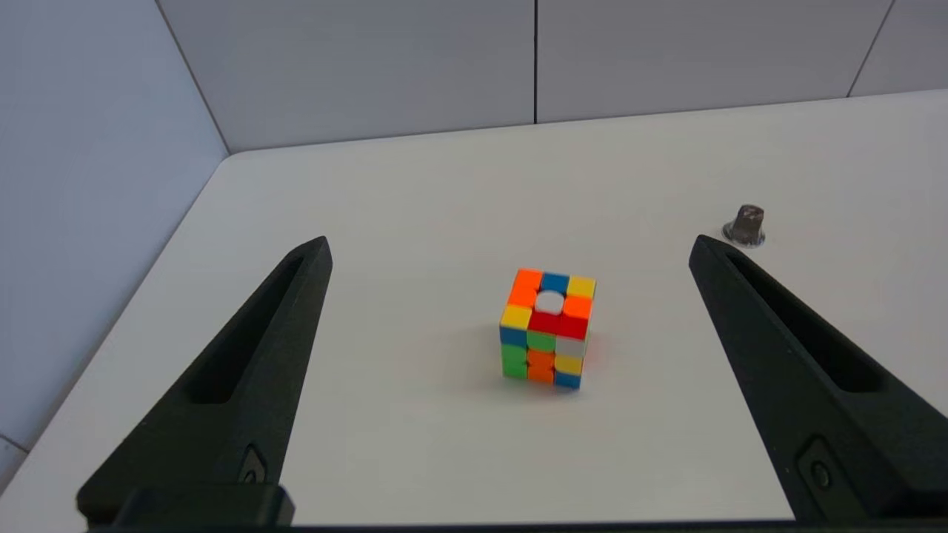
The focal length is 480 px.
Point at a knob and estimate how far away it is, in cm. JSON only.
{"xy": [744, 226], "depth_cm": 42.0}
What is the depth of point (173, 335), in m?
0.401
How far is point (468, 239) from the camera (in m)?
0.464
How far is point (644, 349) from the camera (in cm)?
35.7
